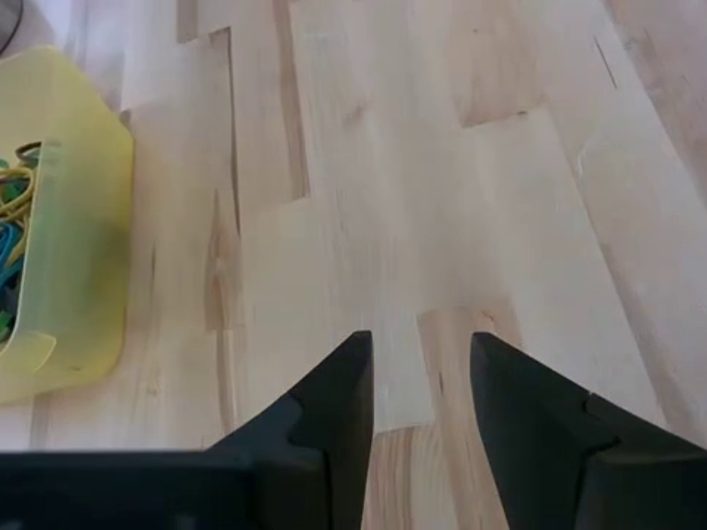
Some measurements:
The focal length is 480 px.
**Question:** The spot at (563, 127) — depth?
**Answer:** Approximately 23.1 centimetres

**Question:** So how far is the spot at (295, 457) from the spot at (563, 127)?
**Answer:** Approximately 22.7 centimetres

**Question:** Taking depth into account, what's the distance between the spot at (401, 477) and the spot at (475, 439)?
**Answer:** Approximately 3.5 centimetres

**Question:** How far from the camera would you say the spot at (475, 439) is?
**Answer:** Approximately 19.4 centimetres

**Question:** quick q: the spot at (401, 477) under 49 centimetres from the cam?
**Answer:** Yes

